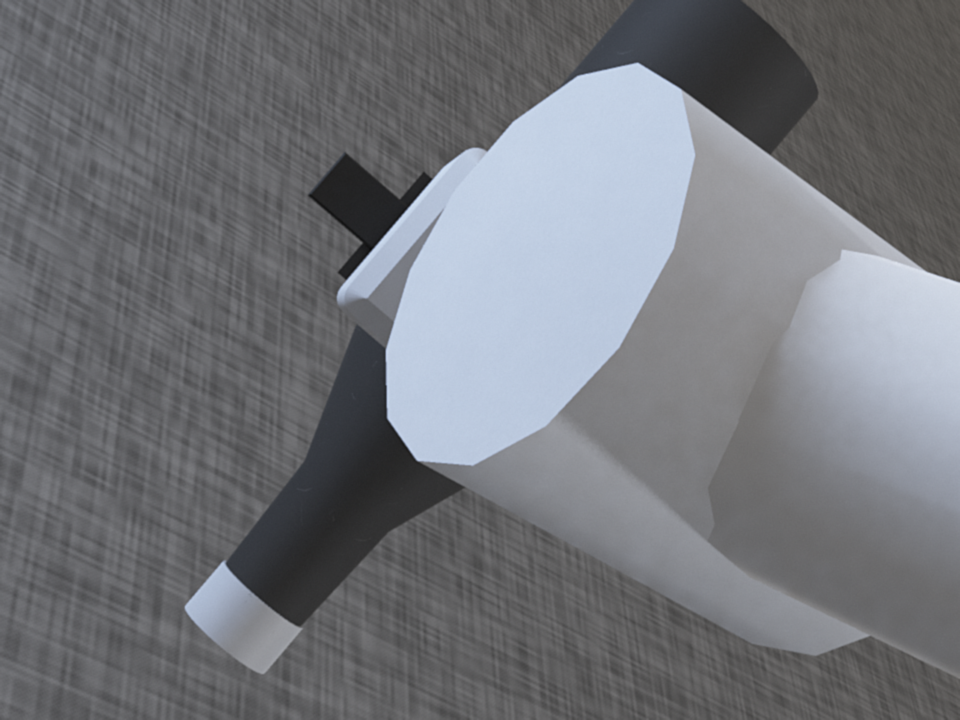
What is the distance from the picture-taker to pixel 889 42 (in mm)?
2263

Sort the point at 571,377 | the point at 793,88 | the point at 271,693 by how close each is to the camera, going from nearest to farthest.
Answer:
the point at 571,377 → the point at 793,88 → the point at 271,693

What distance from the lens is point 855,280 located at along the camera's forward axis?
9.49 inches

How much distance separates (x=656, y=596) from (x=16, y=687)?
0.480m

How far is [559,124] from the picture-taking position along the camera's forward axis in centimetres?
26.4

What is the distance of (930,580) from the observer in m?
0.221

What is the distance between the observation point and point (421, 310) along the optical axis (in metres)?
0.271

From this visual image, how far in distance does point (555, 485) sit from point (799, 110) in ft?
1.027

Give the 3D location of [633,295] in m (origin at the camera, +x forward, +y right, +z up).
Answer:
(0.229, 0.019, 0.008)

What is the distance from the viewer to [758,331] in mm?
235

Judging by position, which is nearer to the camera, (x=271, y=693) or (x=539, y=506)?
(x=539, y=506)

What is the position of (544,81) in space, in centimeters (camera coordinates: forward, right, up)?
(146.8, 5.1, 22.1)

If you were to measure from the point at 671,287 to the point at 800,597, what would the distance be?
49 mm

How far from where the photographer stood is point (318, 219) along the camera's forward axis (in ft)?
3.648

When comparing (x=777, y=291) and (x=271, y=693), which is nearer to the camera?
(x=777, y=291)

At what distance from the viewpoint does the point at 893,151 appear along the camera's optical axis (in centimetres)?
200.6

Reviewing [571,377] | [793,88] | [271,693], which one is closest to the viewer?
[571,377]

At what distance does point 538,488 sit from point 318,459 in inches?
11.23

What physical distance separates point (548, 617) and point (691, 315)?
2.673 feet

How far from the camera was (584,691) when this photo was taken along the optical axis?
1.013m

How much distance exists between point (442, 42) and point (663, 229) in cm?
117.1

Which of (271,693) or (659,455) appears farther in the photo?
(271,693)

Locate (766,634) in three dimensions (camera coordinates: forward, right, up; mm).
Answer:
(272, 42, -41)
